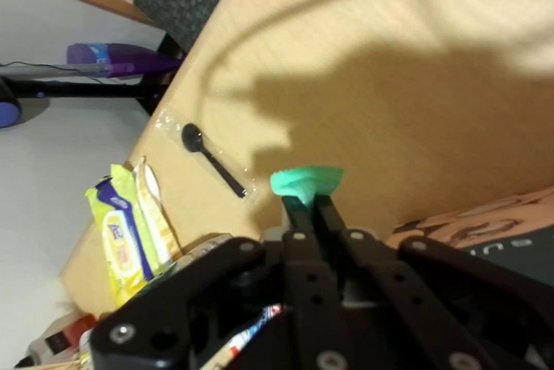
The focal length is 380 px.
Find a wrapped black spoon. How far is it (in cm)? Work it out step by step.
Pixel: (218, 167)
Edge pixels: (183, 127), (234, 193)
Apparent span = √((234 − 183)² + (193 − 127)²) = 83 px
Physical span ≈ 12.7 cm
Depth = focal length × physical span / apparent span = 380 × 12.7 / 83 = 58.1 cm
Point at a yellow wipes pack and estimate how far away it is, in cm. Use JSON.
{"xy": [120, 241], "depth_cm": 64.0}
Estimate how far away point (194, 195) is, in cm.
57.8
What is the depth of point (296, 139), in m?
0.472
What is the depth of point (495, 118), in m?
0.356
